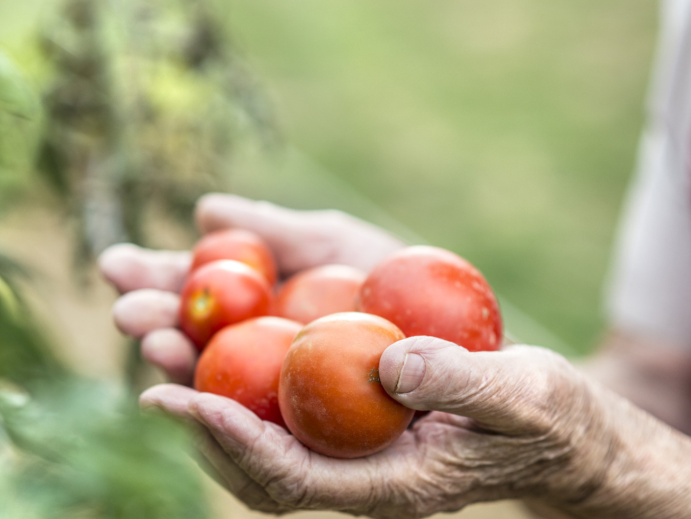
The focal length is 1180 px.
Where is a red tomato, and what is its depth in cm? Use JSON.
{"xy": [435, 298], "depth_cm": 46.4}
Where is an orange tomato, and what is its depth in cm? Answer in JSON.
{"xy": [341, 386], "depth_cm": 42.3}
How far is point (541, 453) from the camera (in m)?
0.459
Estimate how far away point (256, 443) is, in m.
0.418
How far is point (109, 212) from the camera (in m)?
0.637
